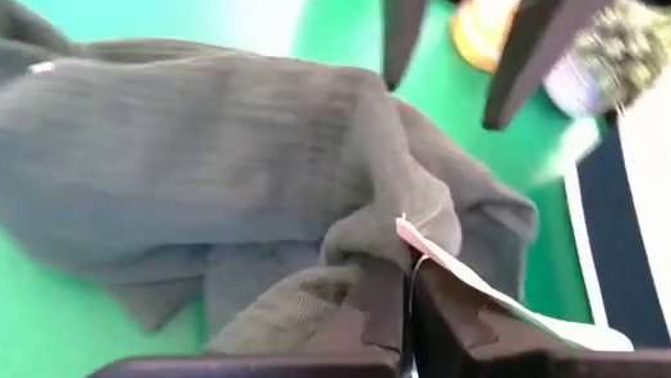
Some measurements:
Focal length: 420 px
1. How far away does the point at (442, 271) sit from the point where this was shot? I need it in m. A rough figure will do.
It's 0.09 m away.
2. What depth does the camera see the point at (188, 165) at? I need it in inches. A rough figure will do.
Around 7 in.
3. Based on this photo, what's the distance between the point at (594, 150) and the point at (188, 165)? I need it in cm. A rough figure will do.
roughly 39 cm
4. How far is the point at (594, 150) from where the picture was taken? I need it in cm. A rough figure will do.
The depth is 40 cm.
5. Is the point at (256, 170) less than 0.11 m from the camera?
No
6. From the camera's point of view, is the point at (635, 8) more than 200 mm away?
Yes
